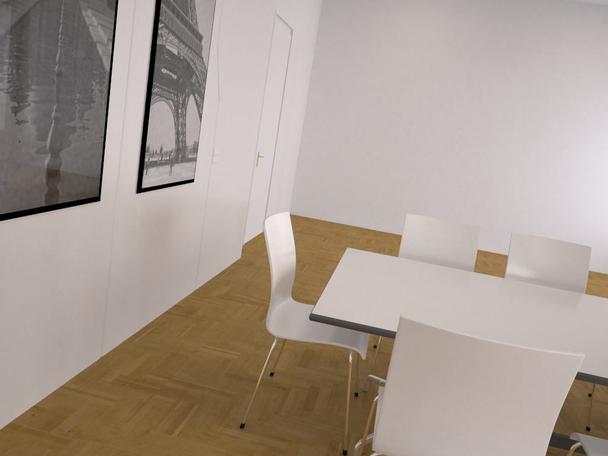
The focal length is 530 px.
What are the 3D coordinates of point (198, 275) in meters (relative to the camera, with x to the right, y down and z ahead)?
(-0.82, 0.45, 4.09)

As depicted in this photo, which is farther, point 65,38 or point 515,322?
point 515,322

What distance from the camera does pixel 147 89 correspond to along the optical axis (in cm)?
276

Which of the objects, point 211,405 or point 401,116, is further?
point 401,116

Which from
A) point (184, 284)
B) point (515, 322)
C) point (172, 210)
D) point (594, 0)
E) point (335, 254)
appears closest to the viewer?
point (515, 322)

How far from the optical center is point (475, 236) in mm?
3321

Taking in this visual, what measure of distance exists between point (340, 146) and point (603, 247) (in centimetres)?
393

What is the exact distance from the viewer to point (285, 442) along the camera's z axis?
7.67 feet

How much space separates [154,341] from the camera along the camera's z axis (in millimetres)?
3111

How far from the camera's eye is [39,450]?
2036 millimetres

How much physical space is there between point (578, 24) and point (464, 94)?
65.6 inches

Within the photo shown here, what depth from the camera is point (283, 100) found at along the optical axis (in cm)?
627

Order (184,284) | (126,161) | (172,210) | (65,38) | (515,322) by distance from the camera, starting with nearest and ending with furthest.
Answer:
1. (65,38)
2. (515,322)
3. (126,161)
4. (172,210)
5. (184,284)

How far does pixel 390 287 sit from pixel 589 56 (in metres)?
6.22

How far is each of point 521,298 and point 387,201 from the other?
17.2ft

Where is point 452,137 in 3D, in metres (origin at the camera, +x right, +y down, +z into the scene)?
(2.10, -1.13, 7.47)

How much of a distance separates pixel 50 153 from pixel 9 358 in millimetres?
831

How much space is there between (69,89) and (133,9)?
634mm

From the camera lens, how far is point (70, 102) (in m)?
2.15

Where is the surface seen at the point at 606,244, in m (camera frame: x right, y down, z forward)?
(4.19, 0.39, 7.29)

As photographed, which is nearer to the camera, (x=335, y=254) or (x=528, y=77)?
(x=335, y=254)

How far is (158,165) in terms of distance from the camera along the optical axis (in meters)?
3.03

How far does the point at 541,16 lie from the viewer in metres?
7.03
